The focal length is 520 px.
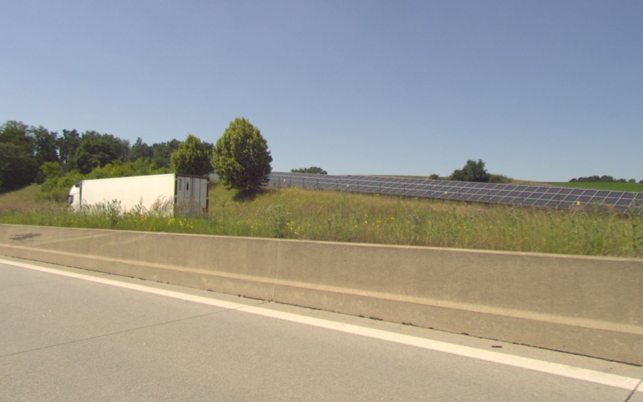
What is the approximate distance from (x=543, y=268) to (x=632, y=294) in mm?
840

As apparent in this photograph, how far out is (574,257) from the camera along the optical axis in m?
5.20

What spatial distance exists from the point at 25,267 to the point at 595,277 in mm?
12628

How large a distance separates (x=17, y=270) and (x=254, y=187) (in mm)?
40305

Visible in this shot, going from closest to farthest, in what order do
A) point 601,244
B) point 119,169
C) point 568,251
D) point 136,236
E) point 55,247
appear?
point 568,251 → point 601,244 → point 136,236 → point 55,247 → point 119,169

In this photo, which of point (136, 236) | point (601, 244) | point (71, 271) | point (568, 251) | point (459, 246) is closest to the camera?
point (568, 251)

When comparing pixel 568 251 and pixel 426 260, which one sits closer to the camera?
pixel 568 251

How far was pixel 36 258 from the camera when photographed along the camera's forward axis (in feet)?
45.9

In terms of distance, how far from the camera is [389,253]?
21.7ft

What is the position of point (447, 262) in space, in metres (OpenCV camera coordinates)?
(1.48, 0.70, 6.09)

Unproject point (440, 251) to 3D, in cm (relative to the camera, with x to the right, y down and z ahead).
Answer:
(142, 59, 619)

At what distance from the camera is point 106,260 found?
11444 millimetres

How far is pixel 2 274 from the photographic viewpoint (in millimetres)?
11369

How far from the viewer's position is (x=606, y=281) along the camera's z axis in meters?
4.99

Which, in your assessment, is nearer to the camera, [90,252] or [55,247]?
[90,252]

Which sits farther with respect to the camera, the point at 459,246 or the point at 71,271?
the point at 71,271

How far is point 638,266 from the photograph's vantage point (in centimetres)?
482

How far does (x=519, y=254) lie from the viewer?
5542 millimetres

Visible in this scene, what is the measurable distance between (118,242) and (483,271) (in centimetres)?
827

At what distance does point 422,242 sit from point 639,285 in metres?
2.61

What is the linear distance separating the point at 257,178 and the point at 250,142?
364 centimetres

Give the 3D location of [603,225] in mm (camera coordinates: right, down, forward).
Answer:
(3512, 294, 6445)

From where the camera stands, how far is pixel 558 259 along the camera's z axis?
526cm
